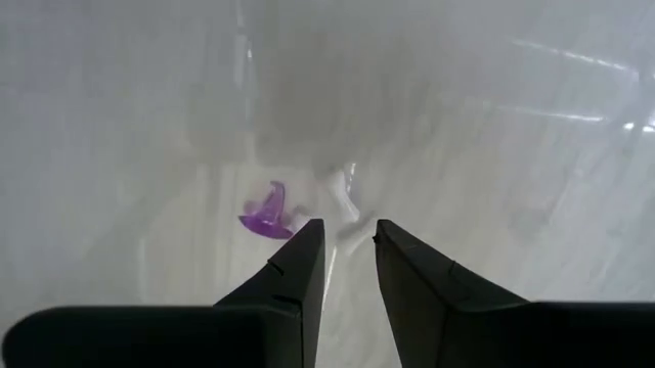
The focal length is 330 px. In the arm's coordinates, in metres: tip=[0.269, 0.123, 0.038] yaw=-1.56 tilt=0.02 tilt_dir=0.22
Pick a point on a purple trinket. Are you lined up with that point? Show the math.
Purple trinket: at (268, 216)
Going straight down, the gripper lands at: (350, 191)
Offset right in the picture ~ -0.036 m
Offset up in the picture ~ -0.012 m
Picture right, in the arm's axes = (cos(yaw), sin(yaw)) = (cos(-1.56), sin(-1.56)) = (0.011, -1.000)
Picture up, in the arm's axes = (-sin(yaw), cos(yaw)) = (1.000, 0.011)
Move = offset right * picture right + offset up * picture up = -0.036 * (0.011, -1.000) + (-0.012) * (1.000, 0.011) = (-0.012, 0.036) m
Target = tip + move = (0.269, 0.123) + (-0.012, 0.036) = (0.257, 0.159) m
Distance to move = sqrt((-0.012)**2 + 0.036**2) = 0.038 m
Lined up (within 0.02 m)? 0.038 >= 0.02, so no
